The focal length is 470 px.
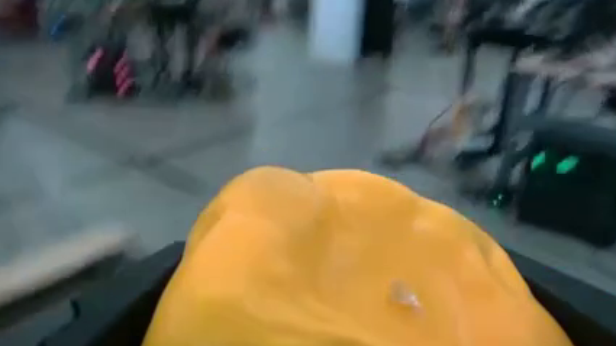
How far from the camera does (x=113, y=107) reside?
4252 millimetres

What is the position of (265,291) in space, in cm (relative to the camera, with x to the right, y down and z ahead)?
(-0.6, 1.7, 6.5)

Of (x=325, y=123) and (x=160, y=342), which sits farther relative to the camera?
(x=325, y=123)

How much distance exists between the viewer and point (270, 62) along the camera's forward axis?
540.2 cm

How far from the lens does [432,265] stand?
76mm

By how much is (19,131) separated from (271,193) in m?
4.176

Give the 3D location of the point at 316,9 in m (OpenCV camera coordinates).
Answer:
(0.085, -1.664, 4.863)

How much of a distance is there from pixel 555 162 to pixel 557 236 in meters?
0.389

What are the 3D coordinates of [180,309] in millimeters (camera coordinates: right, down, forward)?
(-18, 19, 65)

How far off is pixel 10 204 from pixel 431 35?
390.6 cm

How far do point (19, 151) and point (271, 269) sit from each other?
3733mm

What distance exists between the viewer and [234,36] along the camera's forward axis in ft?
15.332

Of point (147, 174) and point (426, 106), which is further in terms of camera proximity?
point (426, 106)

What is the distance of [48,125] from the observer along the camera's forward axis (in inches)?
148.19

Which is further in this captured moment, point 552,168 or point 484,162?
point 484,162

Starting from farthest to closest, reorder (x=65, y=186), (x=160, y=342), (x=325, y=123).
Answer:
(x=325, y=123) > (x=65, y=186) > (x=160, y=342)

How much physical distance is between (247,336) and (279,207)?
2.4 cm

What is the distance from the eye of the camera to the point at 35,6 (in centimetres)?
469.8

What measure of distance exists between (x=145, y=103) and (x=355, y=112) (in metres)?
1.953

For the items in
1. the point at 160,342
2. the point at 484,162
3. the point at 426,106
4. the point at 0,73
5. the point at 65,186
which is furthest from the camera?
the point at 0,73

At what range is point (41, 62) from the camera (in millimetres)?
4950

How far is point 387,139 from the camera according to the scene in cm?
373.6

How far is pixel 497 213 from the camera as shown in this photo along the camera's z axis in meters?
2.735
